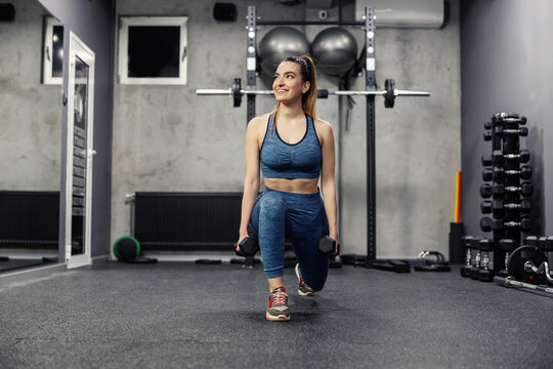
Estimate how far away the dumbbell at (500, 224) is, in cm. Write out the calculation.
Edge pixels: (479, 224), (531, 224)
Physical span ≈ 36.4 cm
Span in the image = 531 - 479 = 52 px
Focal length ≈ 510 px
Distance from the camera = focal length * physical span / span in the image = 510 * 36.4 / 52 = 357.0 cm
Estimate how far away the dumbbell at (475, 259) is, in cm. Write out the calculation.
Edge pixels: (476, 239), (475, 279)
Physical span ≈ 28.8 cm
Span in the image = sqrt((476 - 475)^2 + (279 - 239)^2) = 40 px
Distance from the camera = focal length * physical span / span in the image = 510 * 28.8 / 40 = 367.2 cm
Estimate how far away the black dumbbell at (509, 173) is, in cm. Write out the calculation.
Edge pixels: (486, 173), (532, 172)
Physical span ≈ 31.9 cm
Span in the image = sqrt((532 - 486)^2 + (173 - 172)^2) = 46 px
Distance from the camera = focal length * physical span / span in the image = 510 * 31.9 / 46 = 353.7 cm
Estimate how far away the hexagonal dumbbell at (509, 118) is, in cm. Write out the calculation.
Edge pixels: (491, 118), (527, 119)
Physical span ≈ 26.0 cm
Span in the image = sqrt((527 - 491)^2 + (119 - 118)^2) = 36 px
Distance from the camera = focal length * physical span / span in the image = 510 * 26.0 / 36 = 368.3 cm
